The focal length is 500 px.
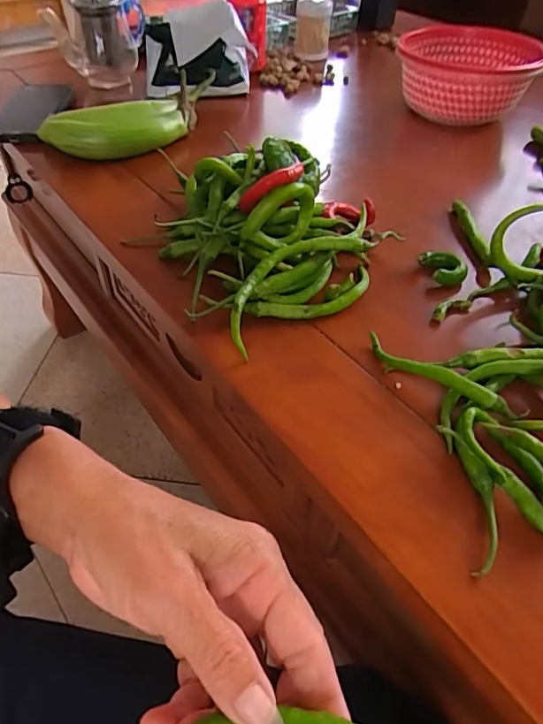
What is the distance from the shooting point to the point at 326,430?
32.1 cm

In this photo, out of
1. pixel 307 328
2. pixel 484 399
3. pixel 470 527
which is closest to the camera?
pixel 470 527

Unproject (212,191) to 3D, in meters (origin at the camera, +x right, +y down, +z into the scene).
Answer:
(-0.050, -0.142, 0.422)

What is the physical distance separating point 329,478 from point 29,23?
2.53m

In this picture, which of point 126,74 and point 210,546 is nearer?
point 210,546

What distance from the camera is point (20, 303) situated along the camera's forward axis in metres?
1.30

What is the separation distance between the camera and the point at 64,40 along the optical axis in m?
0.69

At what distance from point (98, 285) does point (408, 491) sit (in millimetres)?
577

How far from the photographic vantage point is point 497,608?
0.25 m

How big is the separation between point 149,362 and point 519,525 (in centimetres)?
46.4

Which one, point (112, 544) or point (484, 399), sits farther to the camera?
point (484, 399)

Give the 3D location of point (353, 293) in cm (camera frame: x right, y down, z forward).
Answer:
(6.5, -5.4, 40.4)

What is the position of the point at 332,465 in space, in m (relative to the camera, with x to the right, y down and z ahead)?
(0.037, 0.064, 0.303)

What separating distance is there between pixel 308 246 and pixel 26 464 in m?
0.27

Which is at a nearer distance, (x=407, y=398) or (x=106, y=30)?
(x=407, y=398)

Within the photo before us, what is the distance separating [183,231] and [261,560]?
0.34 metres

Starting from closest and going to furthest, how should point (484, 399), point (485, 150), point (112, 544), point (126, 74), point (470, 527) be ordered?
1. point (112, 544)
2. point (470, 527)
3. point (484, 399)
4. point (485, 150)
5. point (126, 74)

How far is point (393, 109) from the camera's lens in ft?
2.39

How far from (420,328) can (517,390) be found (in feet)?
0.27

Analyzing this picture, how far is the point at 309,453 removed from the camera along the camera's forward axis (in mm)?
308

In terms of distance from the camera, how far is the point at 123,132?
565 millimetres

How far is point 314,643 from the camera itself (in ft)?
0.60

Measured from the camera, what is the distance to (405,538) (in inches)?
10.79
